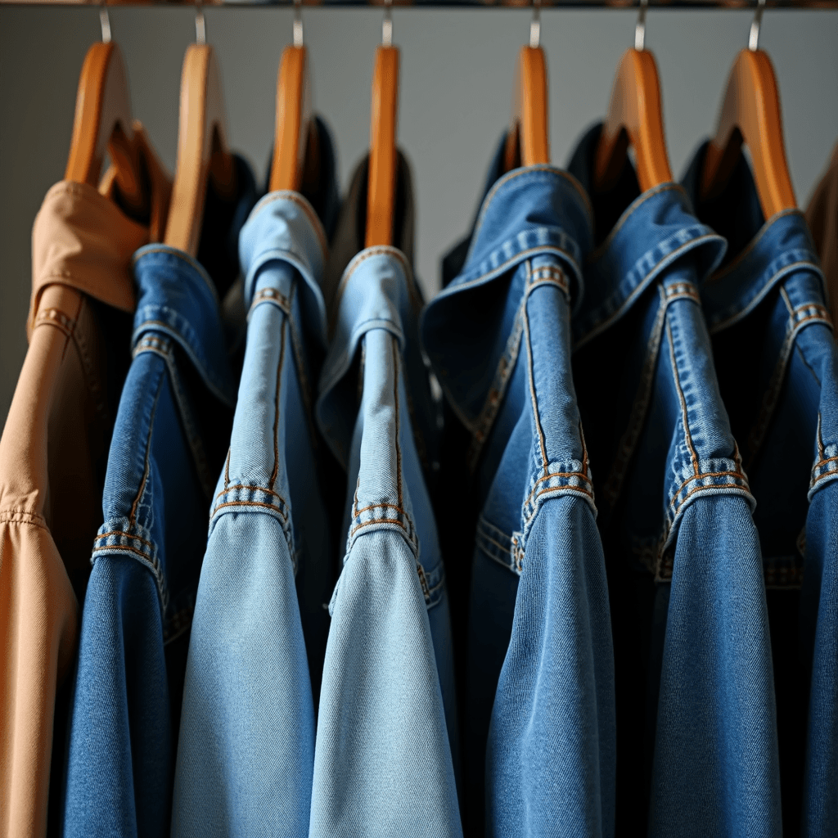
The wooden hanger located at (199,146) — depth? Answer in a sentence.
It's roughly 926 millimeters from the lens.
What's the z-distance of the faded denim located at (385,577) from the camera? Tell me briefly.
701 millimeters, roughly.
